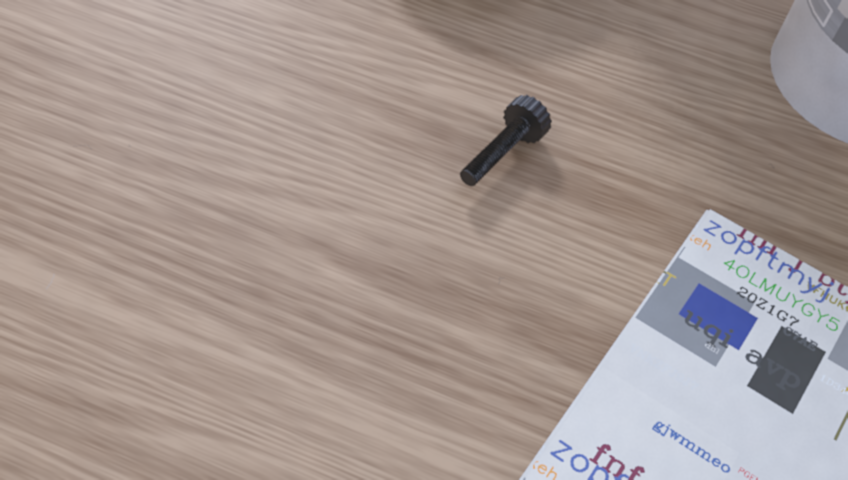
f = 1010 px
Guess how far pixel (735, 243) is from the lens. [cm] 37.4 centimetres
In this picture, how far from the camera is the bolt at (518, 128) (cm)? 40.2 centimetres
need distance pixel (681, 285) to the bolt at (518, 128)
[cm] 9.1 centimetres
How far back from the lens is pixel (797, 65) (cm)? 43.1 centimetres
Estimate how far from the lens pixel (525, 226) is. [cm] 39.0 centimetres
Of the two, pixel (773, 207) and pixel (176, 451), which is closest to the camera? pixel (176, 451)
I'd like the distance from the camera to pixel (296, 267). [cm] 36.9 centimetres
